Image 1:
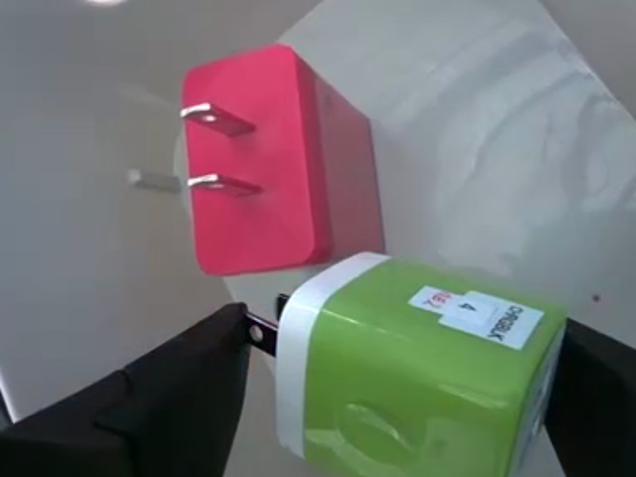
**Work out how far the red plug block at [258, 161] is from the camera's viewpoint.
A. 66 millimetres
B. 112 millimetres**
B.

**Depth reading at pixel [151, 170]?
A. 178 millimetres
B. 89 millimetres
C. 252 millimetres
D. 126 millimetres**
A.

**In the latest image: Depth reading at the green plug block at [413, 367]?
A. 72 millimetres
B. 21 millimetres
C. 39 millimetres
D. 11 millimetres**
A.

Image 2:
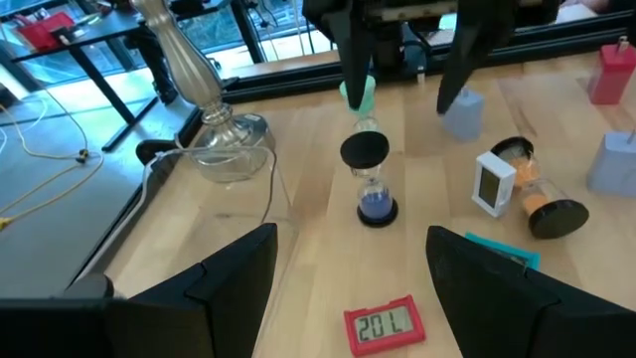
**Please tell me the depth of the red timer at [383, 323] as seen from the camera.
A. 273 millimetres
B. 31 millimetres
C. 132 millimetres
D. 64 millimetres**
A.

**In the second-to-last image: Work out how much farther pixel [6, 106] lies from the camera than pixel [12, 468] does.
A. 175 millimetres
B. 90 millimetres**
B.

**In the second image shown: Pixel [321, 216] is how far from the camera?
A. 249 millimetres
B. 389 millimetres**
B.

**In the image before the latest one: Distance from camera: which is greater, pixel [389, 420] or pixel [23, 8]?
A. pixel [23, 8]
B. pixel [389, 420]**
A.

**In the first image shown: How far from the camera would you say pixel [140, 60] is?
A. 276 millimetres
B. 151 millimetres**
B.

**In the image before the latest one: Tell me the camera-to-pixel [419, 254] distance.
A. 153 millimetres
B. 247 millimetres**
A.

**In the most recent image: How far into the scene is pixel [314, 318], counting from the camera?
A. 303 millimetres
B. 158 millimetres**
A.

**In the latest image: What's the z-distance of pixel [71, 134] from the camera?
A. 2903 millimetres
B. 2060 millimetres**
A.

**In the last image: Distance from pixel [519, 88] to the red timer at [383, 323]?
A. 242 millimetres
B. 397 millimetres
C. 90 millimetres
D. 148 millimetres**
B.

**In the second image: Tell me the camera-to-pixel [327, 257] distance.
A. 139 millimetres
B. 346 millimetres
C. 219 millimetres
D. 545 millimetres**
B.

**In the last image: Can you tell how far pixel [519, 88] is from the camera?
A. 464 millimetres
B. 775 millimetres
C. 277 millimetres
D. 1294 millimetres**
A.

